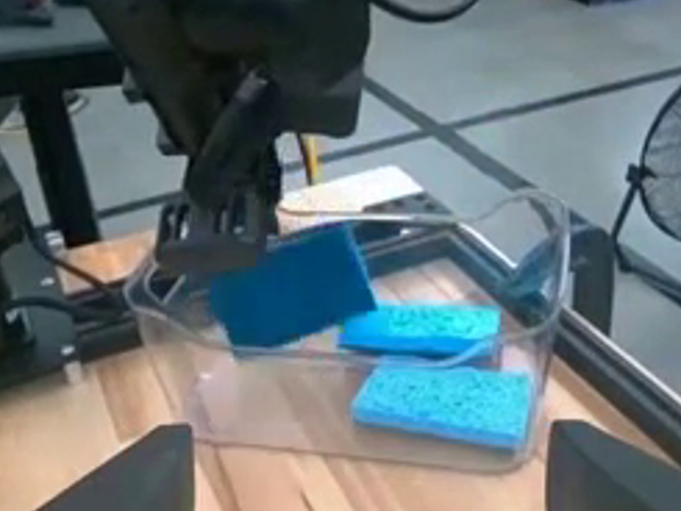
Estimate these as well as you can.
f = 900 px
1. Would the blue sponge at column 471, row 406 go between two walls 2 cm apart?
nope
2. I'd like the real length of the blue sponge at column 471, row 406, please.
Approximately 10.3 cm.
